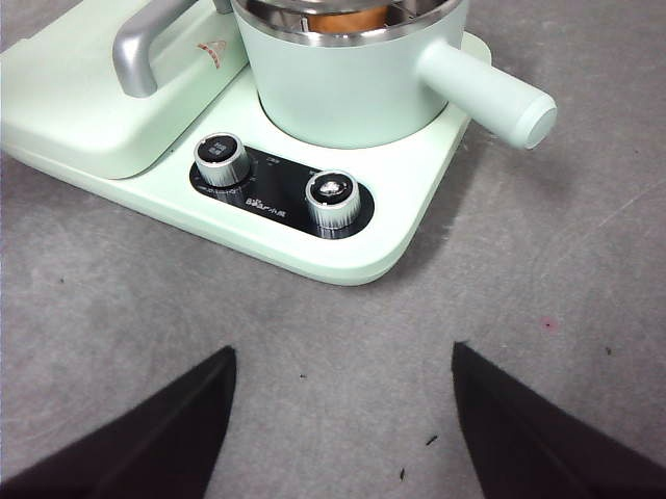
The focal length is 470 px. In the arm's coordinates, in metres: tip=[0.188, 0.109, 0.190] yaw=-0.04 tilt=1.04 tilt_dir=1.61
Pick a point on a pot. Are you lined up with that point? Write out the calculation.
Pot: pixel (343, 82)
Where the gripper would land if lowered vertically: (382, 494)
Error right in the picture ~ -0.007 m
Error up in the picture ~ 0.203 m
Picture right, in the arm's axes = (cos(yaw), sin(yaw)) = (cos(-0.04), sin(-0.04)) = (0.999, -0.040)
Picture up, in the arm's axes = (-sin(yaw), cos(yaw)) = (0.040, 0.999)
Move = error right * picture right + error up * picture up = -0.007 * (0.999, -0.040) + 0.203 * (0.040, 0.999) = (0.001, 0.203) m
Goal = tip + move = (0.188, 0.109) + (0.001, 0.203) = (0.189, 0.312) m
Distance to move = sqrt(0.001**2 + 0.203**2) = 0.203 m
Lined up (within 0.02 m)? 0.203 >= 0.02, so no
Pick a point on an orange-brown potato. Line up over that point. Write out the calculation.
Orange-brown potato: pixel (343, 19)
Where the gripper would land if lowered vertically: (382, 494)
Error right in the picture ~ -0.002 m
Error up in the picture ~ 0.211 m
Picture right, in the arm's axes = (cos(yaw), sin(yaw)) = (cos(-0.04), sin(-0.04)) = (0.999, -0.040)
Picture up, in the arm's axes = (-sin(yaw), cos(yaw)) = (0.040, 0.999)
Move = error right * picture right + error up * picture up = -0.002 * (0.999, -0.040) + 0.211 * (0.040, 0.999) = (0.006, 0.211) m
Goal = tip + move = (0.188, 0.109) + (0.006, 0.211) = (0.194, 0.320) m
Distance to move = sqrt(0.006**2 + 0.211**2) = 0.211 m
Lined up already (within 0.02 m)? 0.211 >= 0.02, so no
